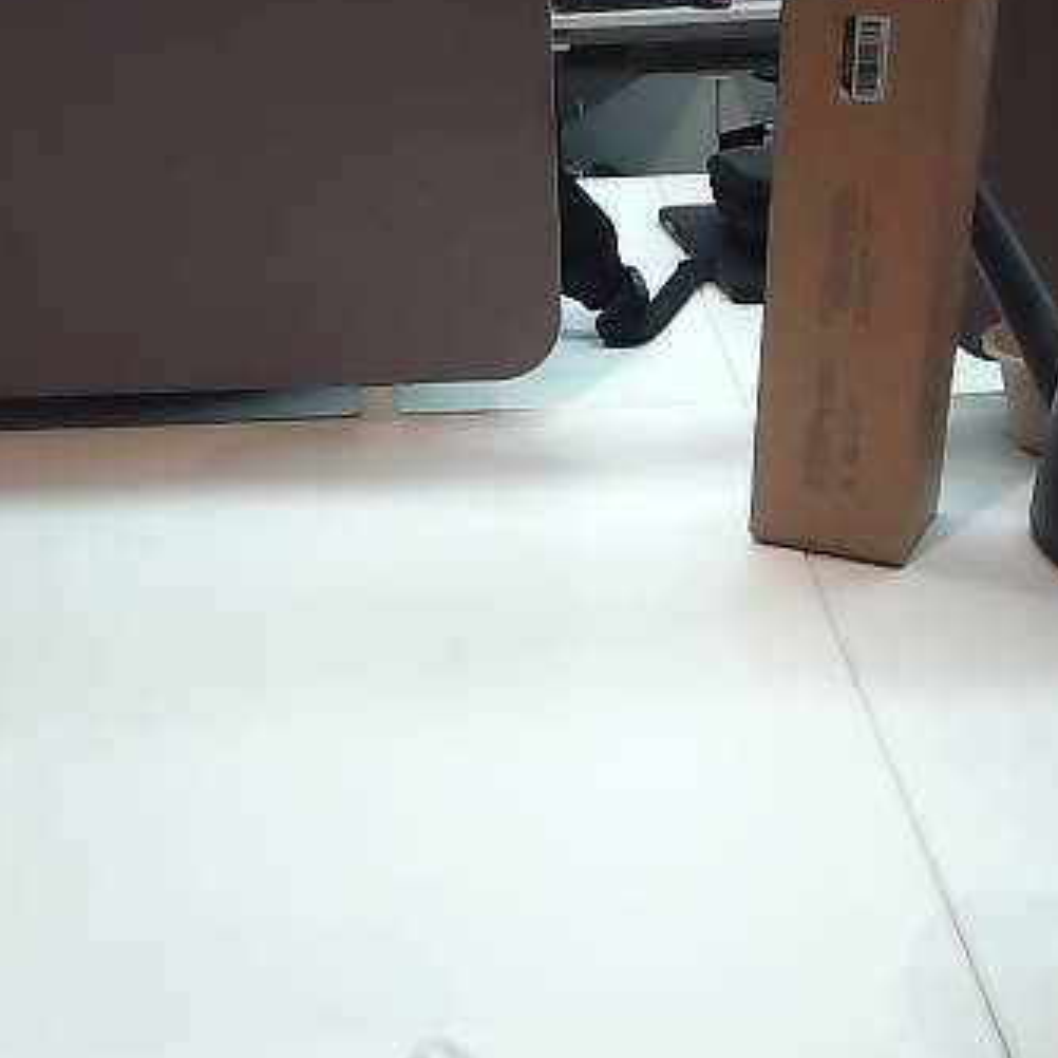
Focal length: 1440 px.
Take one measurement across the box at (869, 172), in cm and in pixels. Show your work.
Real span ≈ 7.5 cm
Opposite edges: (778, 162), (973, 184)
Apparent span = √((973 - 778)² + (184 - 162)²) = 196 px
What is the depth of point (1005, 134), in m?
0.72
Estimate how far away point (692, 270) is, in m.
1.05
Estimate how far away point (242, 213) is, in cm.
73.0
